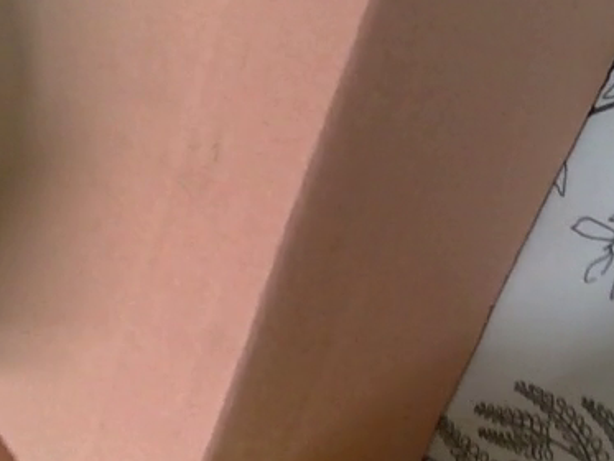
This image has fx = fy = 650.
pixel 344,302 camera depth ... 68 mm.
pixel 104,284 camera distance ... 81 mm.
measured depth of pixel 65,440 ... 86 mm.
